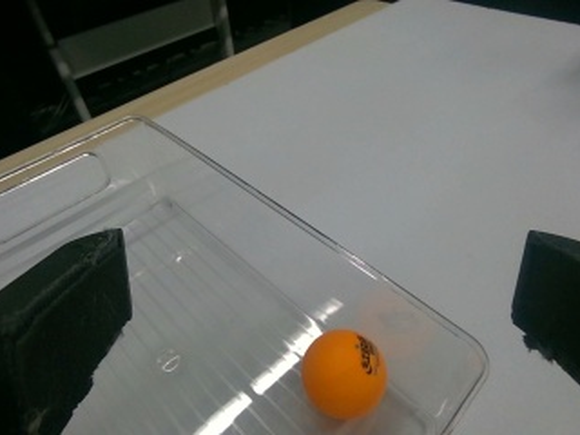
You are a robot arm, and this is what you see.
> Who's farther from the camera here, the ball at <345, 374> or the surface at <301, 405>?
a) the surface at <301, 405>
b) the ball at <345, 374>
a
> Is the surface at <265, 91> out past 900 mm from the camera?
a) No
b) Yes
a
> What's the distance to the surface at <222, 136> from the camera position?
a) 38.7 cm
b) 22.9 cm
a
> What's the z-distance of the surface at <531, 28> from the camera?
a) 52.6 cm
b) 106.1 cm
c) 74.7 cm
a
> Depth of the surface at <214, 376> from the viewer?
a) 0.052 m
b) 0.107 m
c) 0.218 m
c
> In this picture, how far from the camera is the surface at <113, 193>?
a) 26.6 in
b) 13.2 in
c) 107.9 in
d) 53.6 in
b
